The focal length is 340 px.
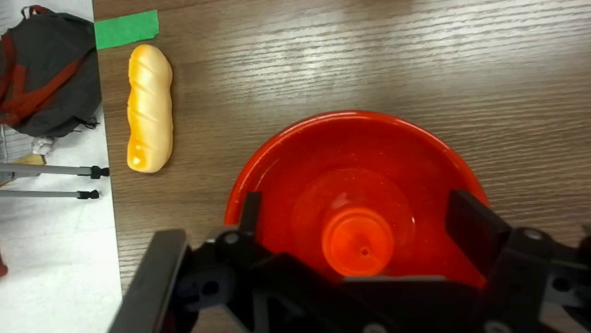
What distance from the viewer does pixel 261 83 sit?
0.27 metres

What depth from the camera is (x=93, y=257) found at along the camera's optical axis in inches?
42.20

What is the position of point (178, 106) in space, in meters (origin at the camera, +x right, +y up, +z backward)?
(-0.097, 0.050, -0.279)

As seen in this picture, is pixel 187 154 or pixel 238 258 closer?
pixel 238 258

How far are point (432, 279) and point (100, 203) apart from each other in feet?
3.81

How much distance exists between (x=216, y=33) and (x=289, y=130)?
4.76 inches

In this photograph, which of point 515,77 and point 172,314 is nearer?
point 172,314

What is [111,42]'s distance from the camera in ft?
0.94

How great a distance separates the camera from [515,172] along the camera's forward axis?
239 mm

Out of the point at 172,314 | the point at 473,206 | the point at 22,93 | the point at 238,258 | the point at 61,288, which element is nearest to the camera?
the point at 172,314

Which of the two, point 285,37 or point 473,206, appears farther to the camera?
point 285,37

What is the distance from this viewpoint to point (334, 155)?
9.82 inches

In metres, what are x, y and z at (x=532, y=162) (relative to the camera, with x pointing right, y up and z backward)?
(0.165, 0.003, -0.237)

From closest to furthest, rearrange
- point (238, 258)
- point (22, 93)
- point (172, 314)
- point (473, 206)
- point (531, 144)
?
point (172, 314) → point (238, 258) → point (473, 206) → point (531, 144) → point (22, 93)

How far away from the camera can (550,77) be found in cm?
23.4

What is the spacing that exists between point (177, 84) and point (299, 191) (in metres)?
0.13

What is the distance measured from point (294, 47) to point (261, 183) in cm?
11.1

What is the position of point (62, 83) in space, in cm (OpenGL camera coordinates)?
(-64.1, 23.1, -93.1)

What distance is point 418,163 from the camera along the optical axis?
0.23 m

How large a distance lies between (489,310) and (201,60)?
0.860 feet

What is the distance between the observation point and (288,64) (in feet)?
0.87

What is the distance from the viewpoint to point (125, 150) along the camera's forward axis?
0.29 meters

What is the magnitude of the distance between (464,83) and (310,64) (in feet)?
0.37
